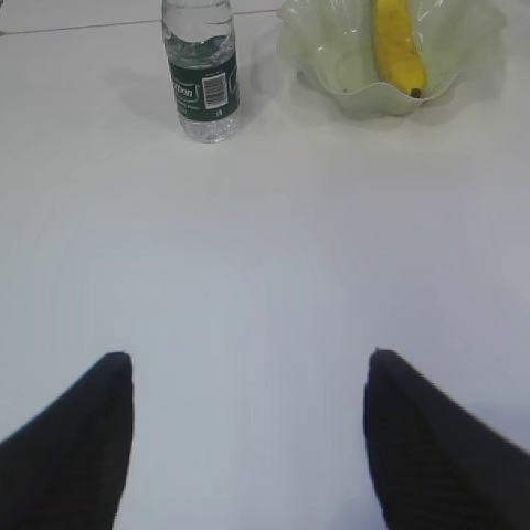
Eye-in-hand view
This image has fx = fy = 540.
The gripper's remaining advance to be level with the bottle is 36.3 cm.
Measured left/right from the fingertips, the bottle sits 3.5 cm left.
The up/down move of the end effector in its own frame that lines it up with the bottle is 7.6 cm up.
